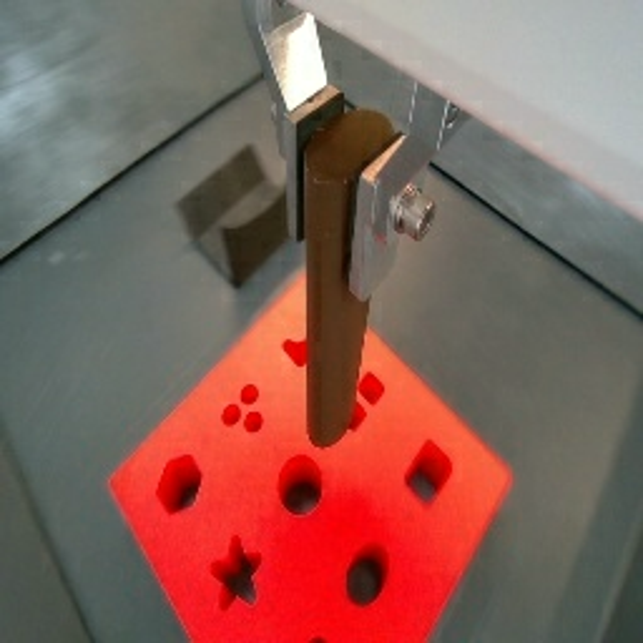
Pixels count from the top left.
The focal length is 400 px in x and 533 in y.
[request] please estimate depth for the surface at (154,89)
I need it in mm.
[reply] 553 mm
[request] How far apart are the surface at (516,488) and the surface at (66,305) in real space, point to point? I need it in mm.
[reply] 496 mm
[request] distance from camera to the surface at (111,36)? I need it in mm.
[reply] 514 mm
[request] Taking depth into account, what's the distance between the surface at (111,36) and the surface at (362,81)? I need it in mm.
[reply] 353 mm
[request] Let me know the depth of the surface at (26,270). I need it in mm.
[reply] 476 mm
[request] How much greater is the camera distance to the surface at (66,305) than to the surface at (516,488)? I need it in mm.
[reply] 100 mm
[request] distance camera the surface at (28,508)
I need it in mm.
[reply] 346 mm
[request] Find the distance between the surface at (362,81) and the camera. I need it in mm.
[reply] 600 mm
